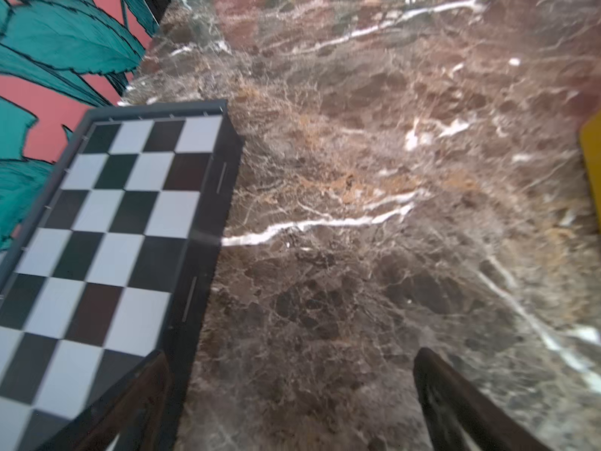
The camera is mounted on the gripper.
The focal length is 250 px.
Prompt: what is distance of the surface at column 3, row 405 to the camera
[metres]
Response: 0.118

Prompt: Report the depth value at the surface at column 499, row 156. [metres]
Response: 0.166

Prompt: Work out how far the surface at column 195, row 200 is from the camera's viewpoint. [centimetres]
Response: 14.9

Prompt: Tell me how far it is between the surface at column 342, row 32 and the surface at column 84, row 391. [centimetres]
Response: 30.9

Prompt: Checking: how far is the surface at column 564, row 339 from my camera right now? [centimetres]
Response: 12.6

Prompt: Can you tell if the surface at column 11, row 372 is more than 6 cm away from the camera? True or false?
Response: true

